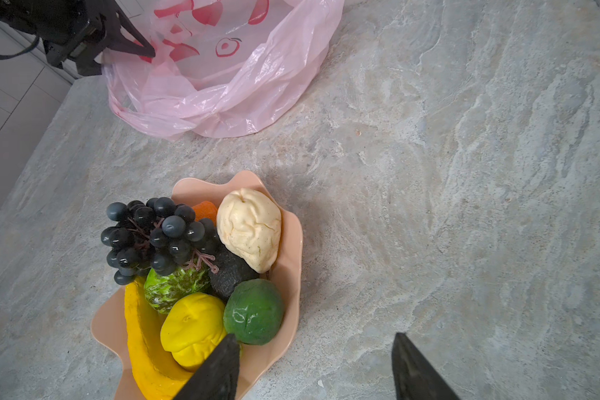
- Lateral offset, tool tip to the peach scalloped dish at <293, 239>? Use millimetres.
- 19 millimetres to the left.
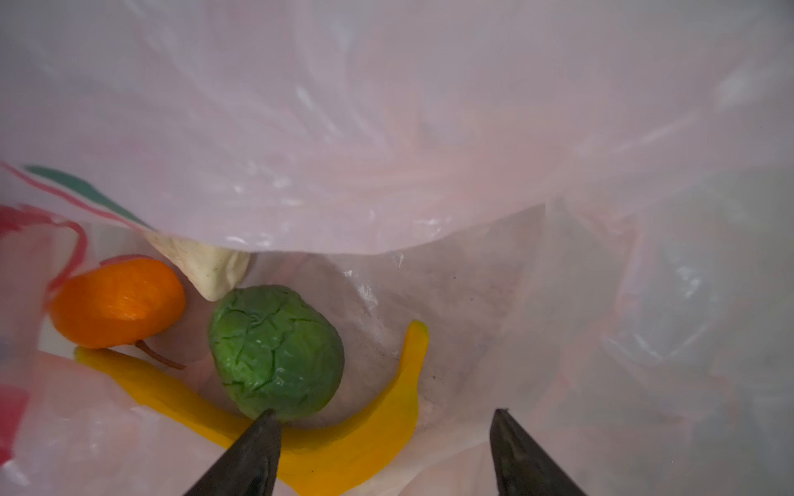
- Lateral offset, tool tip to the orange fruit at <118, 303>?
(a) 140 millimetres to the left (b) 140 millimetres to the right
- (a)
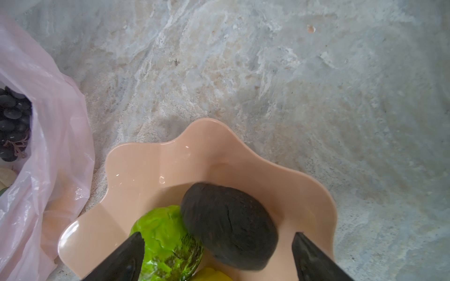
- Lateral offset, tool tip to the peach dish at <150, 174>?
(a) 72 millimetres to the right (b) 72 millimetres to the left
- (b)
